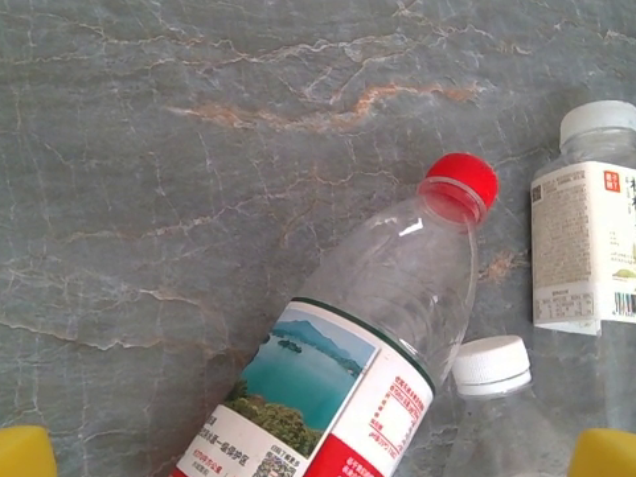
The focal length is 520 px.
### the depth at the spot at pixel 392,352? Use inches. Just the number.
6.9

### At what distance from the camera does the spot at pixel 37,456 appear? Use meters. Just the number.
0.087

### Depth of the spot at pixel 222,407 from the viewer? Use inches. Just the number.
6.8

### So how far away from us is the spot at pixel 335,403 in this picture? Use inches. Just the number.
6.4

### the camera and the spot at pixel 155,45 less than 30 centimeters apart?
yes

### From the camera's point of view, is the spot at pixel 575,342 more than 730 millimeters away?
no

